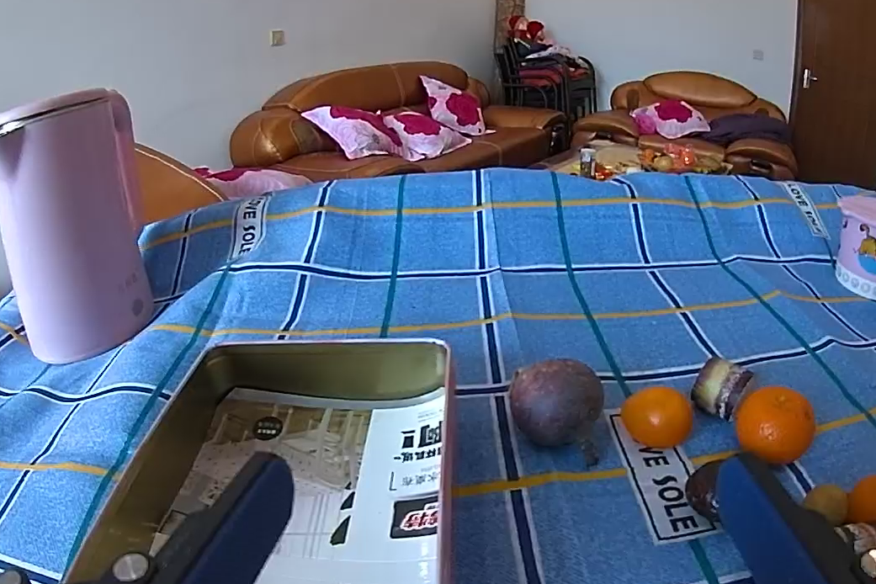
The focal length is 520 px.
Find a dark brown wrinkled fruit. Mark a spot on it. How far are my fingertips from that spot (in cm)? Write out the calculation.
Where the fingertips would meet: at (501, 444), depth ≈ 13.1 cm
Dark brown wrinkled fruit: at (557, 400), depth ≈ 25.0 cm
Ahead = object depth - fingertip depth = 25.0 - 13.1 = 11.9 cm
Right of the fingertips ≈ 2.7 cm
Down from the fingertips ≈ 1.0 cm
Straight-line distance = √(ahead² + right² + down²) = √(11.9² + 2.7² + 1.0²) = 12.2 cm
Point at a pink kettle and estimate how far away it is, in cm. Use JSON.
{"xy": [103, 283], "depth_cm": 33.3}
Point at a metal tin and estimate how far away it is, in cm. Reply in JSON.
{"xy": [370, 370], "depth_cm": 28.6}
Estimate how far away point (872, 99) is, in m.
3.130
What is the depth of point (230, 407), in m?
0.281
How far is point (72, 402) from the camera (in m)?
0.278
